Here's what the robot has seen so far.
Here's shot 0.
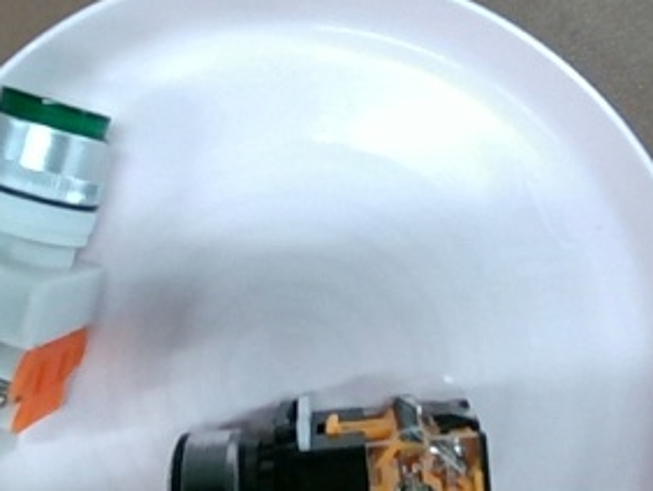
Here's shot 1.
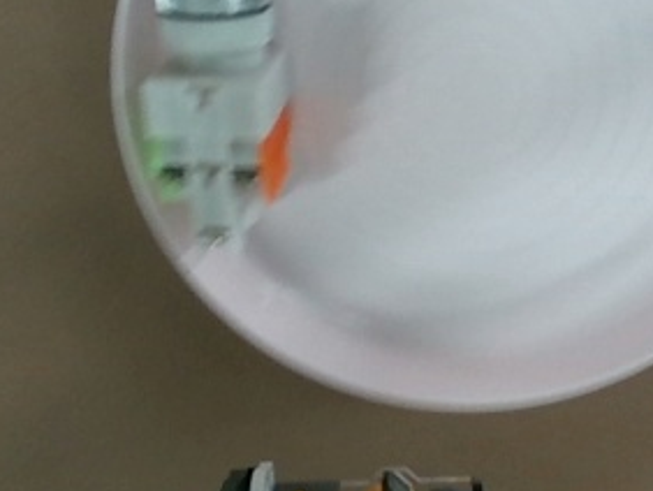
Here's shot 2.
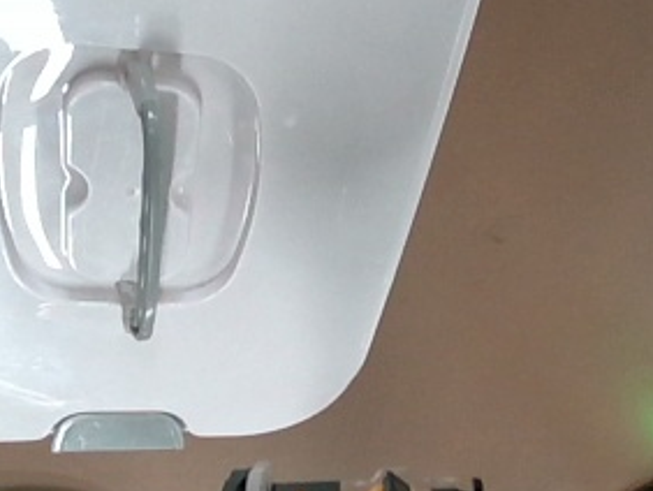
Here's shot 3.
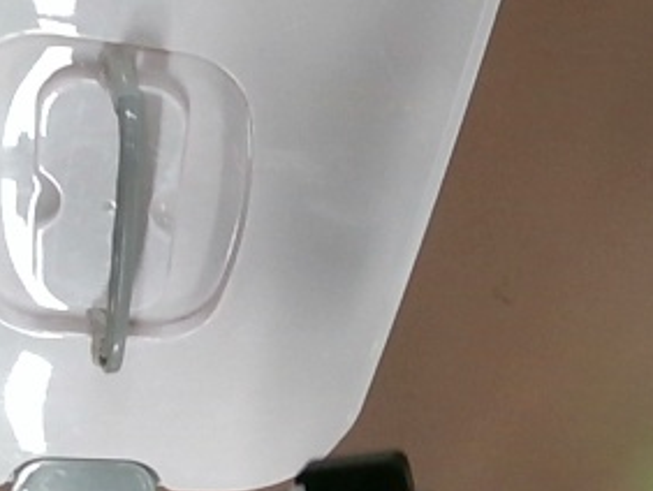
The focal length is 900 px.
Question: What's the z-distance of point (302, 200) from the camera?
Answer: 326 millimetres.

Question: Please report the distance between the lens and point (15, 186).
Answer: 308 millimetres.

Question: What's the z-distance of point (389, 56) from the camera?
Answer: 294 millimetres.

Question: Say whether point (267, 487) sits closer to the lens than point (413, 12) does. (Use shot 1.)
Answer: Yes.

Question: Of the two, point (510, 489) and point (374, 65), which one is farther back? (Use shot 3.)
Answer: Point (510, 489).

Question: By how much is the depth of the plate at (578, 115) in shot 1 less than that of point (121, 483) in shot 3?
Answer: 159 millimetres.

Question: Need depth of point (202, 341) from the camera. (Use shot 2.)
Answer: 411 millimetres.

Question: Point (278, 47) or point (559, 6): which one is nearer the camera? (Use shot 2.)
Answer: Point (278, 47).

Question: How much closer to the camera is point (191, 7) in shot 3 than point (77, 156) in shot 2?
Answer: 60 millimetres.

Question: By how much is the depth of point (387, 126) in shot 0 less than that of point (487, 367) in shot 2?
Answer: 514 millimetres.

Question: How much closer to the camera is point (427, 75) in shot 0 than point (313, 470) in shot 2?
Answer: 585 millimetres.

